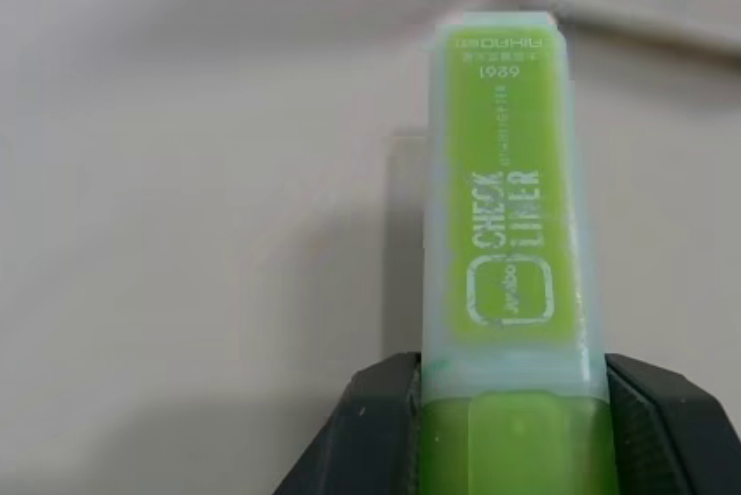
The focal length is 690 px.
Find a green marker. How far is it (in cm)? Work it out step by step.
Position in the image: (507, 245)
Opposite edges: (423, 355), (603, 355)
Size in pixels = 603 − 423 = 180 px
Real size ≈ 2.4 cm
Distance from the camera = focal length × real size / size in pixels = 690 × 2.4 / 180 = 9.2 cm
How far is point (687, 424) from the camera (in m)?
0.07
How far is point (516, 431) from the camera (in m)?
0.08
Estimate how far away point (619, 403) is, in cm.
8.6
